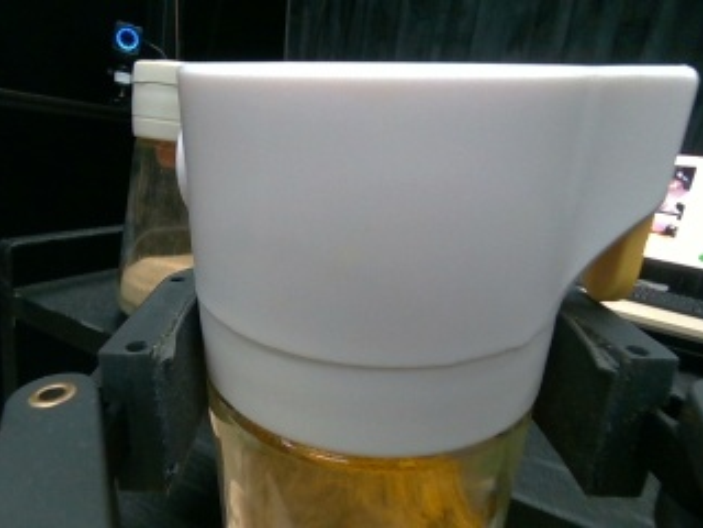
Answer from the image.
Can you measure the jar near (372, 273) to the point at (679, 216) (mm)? approx 1900 millimetres
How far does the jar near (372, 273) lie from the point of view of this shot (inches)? About 2.3 inches.
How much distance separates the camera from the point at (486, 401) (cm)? The depth is 7.0 centimetres.
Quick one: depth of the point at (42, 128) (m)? The depth is 1.009 metres.
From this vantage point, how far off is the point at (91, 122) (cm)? Around 112.5 centimetres.
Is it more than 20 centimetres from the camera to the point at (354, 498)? no
